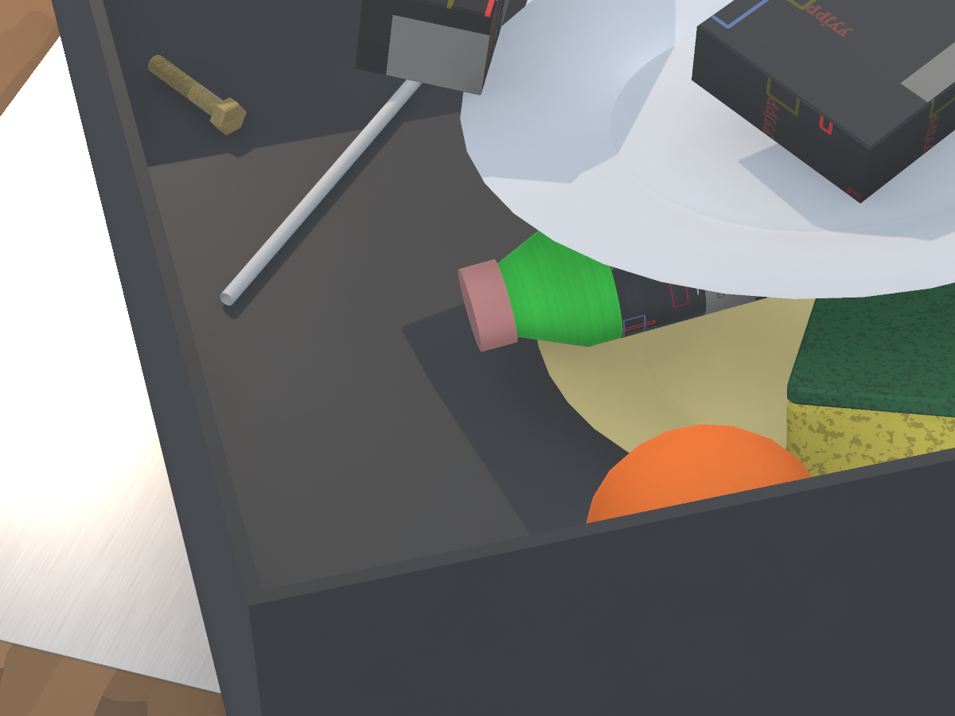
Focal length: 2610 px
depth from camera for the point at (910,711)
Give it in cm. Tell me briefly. Roughly 73.1cm from the viewpoint.
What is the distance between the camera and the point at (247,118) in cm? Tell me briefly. Approximately 104.8cm.
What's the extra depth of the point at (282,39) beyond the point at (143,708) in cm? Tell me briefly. By about 25.7cm.
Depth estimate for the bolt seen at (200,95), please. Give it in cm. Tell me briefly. Approximately 104.4cm.
